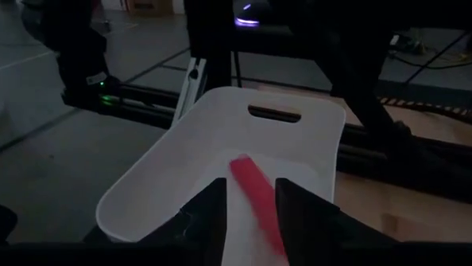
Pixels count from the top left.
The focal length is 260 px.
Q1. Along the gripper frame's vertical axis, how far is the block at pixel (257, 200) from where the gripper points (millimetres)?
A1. It's 76 millimetres down in the gripper's frame.

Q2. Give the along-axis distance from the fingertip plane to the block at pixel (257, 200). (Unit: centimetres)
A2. Approx. 10.9 centimetres.

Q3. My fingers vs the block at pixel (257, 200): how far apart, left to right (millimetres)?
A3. Best guess: 16 millimetres right.

